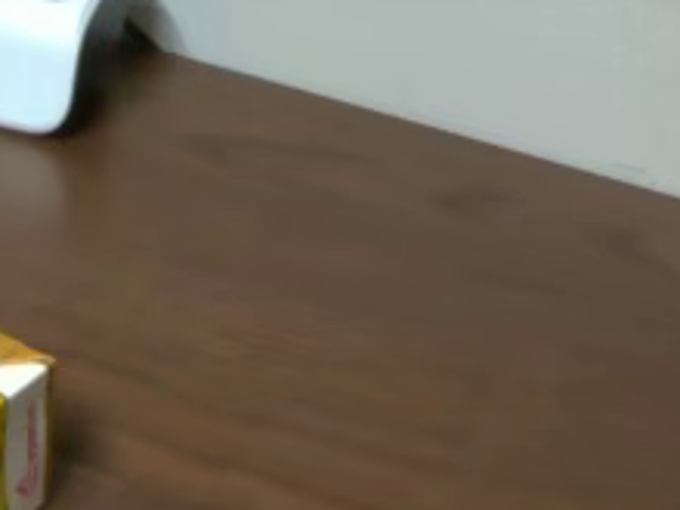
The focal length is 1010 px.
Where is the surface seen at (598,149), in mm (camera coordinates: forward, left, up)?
(613, -161, 65)

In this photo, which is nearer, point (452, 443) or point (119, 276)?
point (452, 443)

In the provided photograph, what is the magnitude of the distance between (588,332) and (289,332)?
0.473ft

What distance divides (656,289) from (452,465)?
0.200 meters

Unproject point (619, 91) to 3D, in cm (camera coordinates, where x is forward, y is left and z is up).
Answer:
(59.3, -16.9, 9.9)

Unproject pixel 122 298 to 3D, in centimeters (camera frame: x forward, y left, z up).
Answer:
(40.6, 8.5, -1.7)

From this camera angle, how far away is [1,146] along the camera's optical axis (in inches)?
19.22

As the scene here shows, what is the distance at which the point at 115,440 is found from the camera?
1.113 ft

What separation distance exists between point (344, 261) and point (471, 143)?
17.8 centimetres

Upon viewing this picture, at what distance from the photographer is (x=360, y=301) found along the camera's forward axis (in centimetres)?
44.0

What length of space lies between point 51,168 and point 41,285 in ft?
0.307

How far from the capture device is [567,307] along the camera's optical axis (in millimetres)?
474

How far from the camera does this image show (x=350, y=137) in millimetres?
581

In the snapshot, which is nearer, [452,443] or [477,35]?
[452,443]

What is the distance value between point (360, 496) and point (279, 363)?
0.235 feet

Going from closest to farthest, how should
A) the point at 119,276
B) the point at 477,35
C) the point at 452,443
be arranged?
1. the point at 452,443
2. the point at 119,276
3. the point at 477,35

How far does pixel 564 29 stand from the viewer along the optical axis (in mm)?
582

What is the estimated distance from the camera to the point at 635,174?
0.616 metres

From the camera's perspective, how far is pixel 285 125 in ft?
1.884

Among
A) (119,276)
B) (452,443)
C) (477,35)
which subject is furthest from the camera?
(477,35)

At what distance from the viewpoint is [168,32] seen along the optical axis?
626 mm

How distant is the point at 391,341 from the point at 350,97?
0.246 meters
